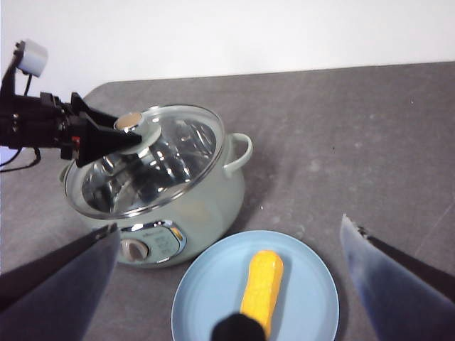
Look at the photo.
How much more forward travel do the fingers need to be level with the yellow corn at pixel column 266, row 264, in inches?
8.3 inches
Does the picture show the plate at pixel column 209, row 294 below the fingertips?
yes
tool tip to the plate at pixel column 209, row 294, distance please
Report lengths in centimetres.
32.2 centimetres
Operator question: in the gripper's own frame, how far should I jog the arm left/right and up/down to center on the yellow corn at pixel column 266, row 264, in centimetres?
right: 4.1 centimetres, then down: 17.9 centimetres
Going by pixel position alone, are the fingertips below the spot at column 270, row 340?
no
